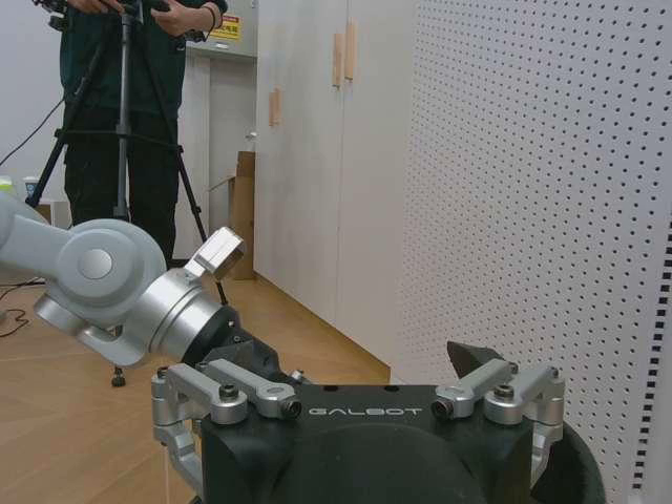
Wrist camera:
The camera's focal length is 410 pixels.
Depth reading at the point at (x=217, y=176)? No need to be exact. Spell it out.
Ten feet
Does the camera see the point at (x=621, y=259) from a shorter distance than the point at (x=204, y=76)? (yes/no)
Yes
how about the point at (x=153, y=122), is it farther than 8 feet from the camera
(yes/no)
No
Is the point at (x=41, y=338) nearer to the point the photo was taken from than the point at (x=19, y=55)? (yes/no)
Yes
what is distance of the point at (x=49, y=385) to the camera
No need to be exact. Spell it out.
Three feet
I'm wondering how far the point at (x=153, y=122) is from the point at (x=19, y=55). No need to be exact. Spell it out.
Six feet
